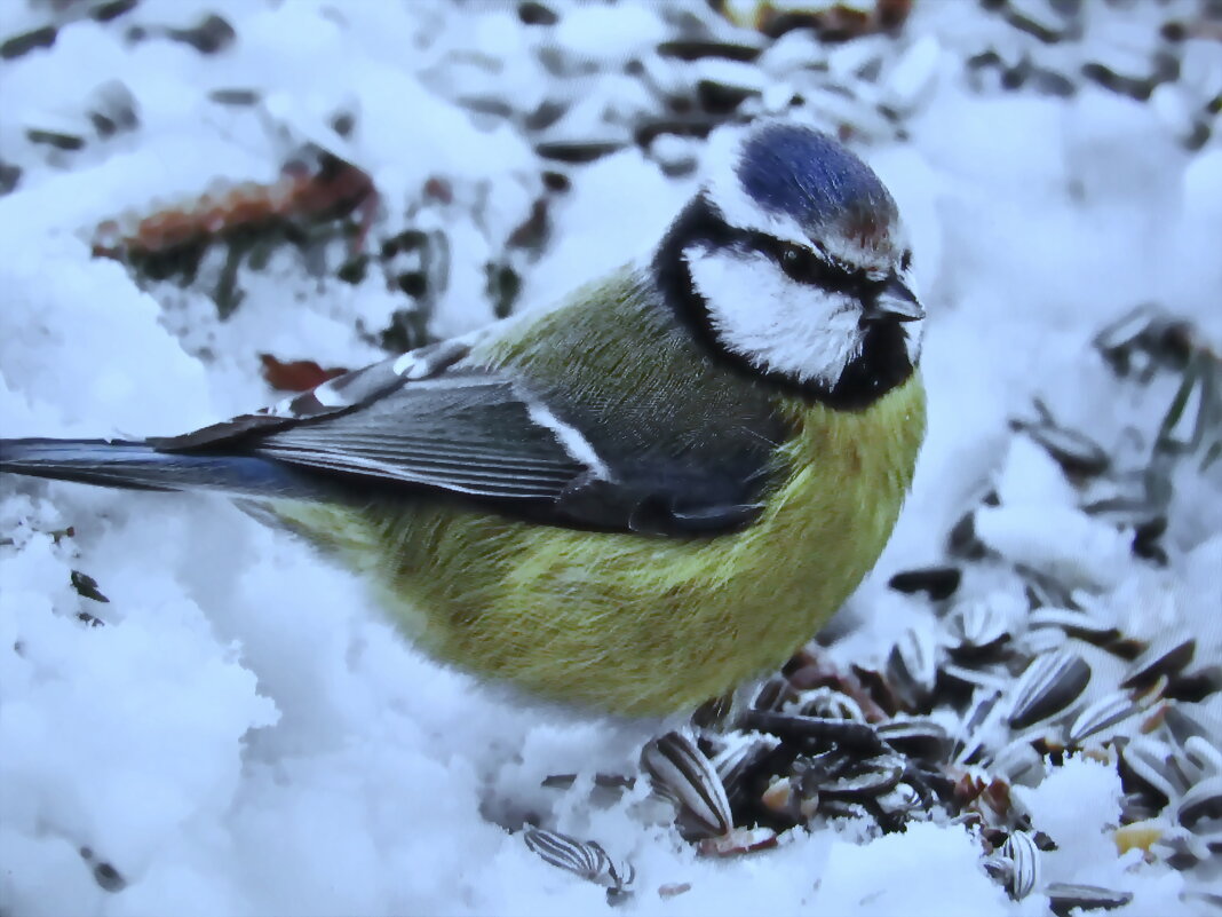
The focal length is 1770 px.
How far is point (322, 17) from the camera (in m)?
0.197
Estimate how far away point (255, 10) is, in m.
0.197
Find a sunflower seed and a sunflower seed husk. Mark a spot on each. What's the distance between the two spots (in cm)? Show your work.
Sunflower seed: at (579, 858), depth: about 16.3 cm
Sunflower seed husk: at (816, 730), depth: about 17.9 cm
Gap across the image: about 2.5 cm
Depth gap = 17.9 - 16.3 = 1.6 cm
Total distance = sqrt(gap across the image^2 + depth gap^2) = sqrt(2.5^2 + 1.6^2) = 3.0 cm
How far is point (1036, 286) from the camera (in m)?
0.208
